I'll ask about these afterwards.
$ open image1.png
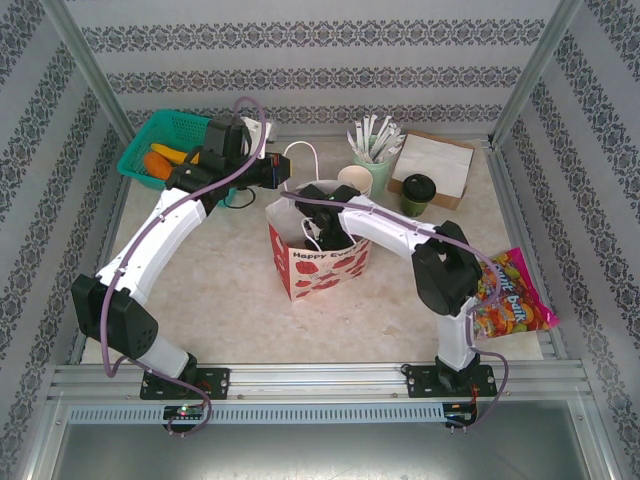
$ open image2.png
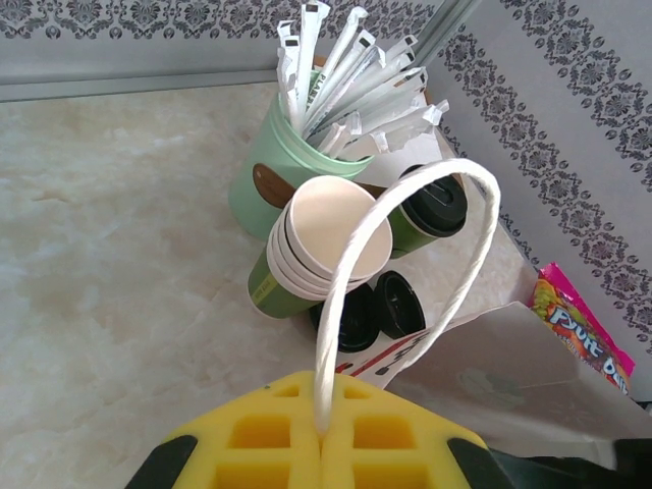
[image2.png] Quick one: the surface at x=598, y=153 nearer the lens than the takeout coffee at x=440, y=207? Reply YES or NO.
NO
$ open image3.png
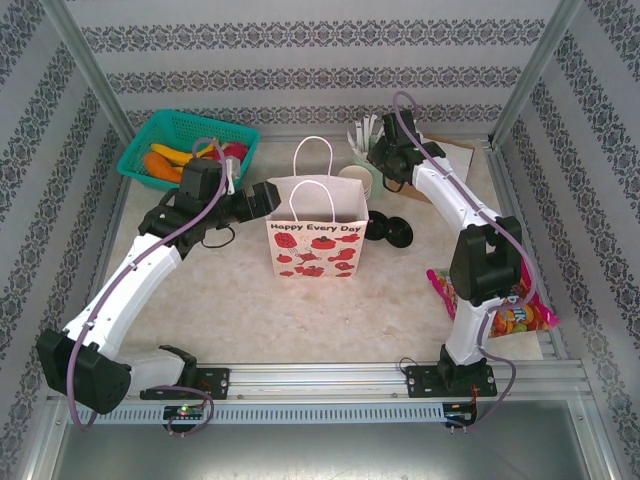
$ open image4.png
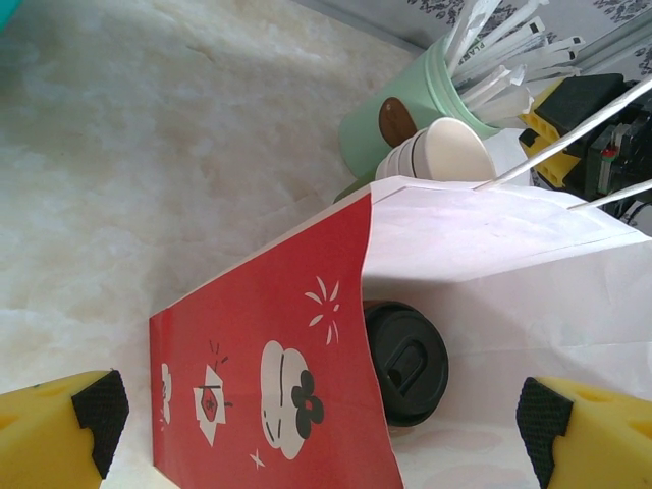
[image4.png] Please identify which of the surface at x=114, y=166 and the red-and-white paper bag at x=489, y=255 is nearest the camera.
The red-and-white paper bag at x=489, y=255, it seems.
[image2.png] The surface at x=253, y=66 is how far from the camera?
The depth is 59.0 cm.
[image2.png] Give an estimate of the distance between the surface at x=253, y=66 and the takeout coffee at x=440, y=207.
Roughly 36.0 cm.
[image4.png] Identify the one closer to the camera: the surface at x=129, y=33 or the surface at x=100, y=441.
The surface at x=100, y=441 is the nearer one.
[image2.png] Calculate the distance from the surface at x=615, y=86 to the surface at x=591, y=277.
It comes to 29.9 cm.
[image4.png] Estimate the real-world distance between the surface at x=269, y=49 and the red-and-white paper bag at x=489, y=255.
About 34.5 cm apart.
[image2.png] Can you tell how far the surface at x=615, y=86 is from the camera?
Estimated at 56.5 cm.
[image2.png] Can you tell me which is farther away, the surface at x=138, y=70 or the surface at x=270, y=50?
The surface at x=270, y=50.
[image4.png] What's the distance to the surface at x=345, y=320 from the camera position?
10.5 cm, roughly.
